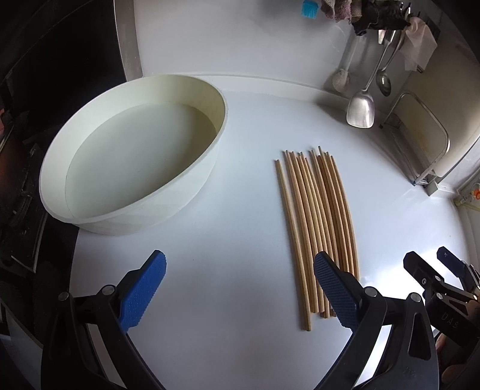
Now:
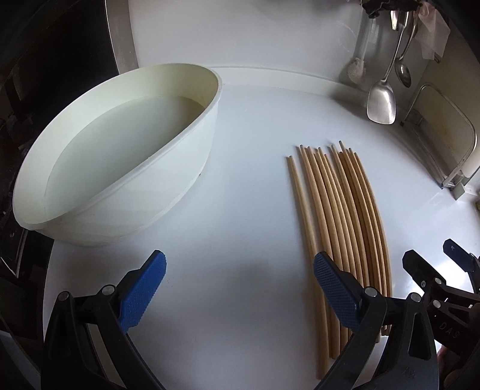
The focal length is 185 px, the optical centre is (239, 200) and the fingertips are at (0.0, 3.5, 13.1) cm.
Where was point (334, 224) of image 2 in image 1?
[311, 219]
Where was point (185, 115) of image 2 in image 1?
[193, 125]
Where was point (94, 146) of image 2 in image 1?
[111, 149]
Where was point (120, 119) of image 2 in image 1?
[132, 124]
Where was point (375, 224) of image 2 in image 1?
[344, 219]
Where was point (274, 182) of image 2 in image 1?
[264, 184]
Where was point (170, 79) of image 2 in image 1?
[175, 88]
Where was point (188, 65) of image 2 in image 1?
[192, 79]
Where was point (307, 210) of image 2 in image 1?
[291, 207]
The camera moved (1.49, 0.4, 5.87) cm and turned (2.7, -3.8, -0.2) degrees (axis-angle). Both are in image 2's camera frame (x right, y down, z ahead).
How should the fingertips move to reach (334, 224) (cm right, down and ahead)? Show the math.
Match in image 1: (311, 219)
Lens distortion: too large to triangulate
Depth by eye ≈ 16.1 cm
Right of the camera ≈ 9.1 cm
Down from the camera ≈ 2.3 cm
Offset = (right, down, depth) - fingertips = (9.1, 2.3, 16.1) - (0.0, 3.5, 13.1) = (9.1, -1.2, 3.0) cm
Is that point where the fingertips would close? no
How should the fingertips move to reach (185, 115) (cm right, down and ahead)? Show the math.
Match in image 1: (193, 125)
Lens distortion: noticeable, but triangulation still works here
Without the rotation = (193, 125) rotated by (-2.7, 3.8, 0.2) degrees = (207, 136)
Parallax in x = 207 - 185 = 22 px
Pixels from centre = 207 - 239 = -32 px
Depth = (focal length · move right - pixels from centre · move ahead) / parallax = (185 · 1.49 - (-32) · 5.87) / 22 = (275.65 - (-187.84)) / 22 = 463.49 / 22 = 21.1 cm
Right of the camera ≈ -6.9 cm
Down from the camera ≈ -10.7 cm
Offset = (right, down, depth) - fingertips = (-6.9, -10.7, 21.1) - (0.0, 3.5, 13.1) = (-6.9, -14.2, 8.0) cm
Is that point where the fingertips would close? no
